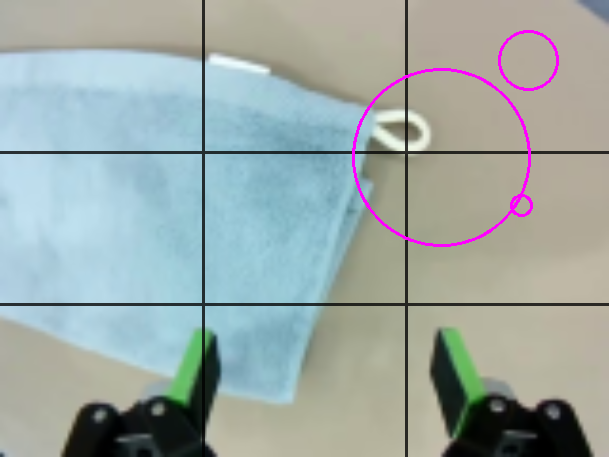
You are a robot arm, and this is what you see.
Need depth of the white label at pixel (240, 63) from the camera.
about 0.176 m
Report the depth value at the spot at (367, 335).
about 0.230 m
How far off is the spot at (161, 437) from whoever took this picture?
about 0.084 m
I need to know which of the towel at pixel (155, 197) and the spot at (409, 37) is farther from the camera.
the towel at pixel (155, 197)
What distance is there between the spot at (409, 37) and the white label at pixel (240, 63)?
about 0.084 m
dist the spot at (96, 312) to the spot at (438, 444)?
about 0.283 m
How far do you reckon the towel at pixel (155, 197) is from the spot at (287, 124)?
about 0.081 m
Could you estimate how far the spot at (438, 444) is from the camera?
about 0.273 m
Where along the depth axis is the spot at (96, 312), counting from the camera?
about 0.228 m
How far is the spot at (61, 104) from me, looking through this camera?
about 0.181 m
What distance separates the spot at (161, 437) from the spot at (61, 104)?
about 0.186 m
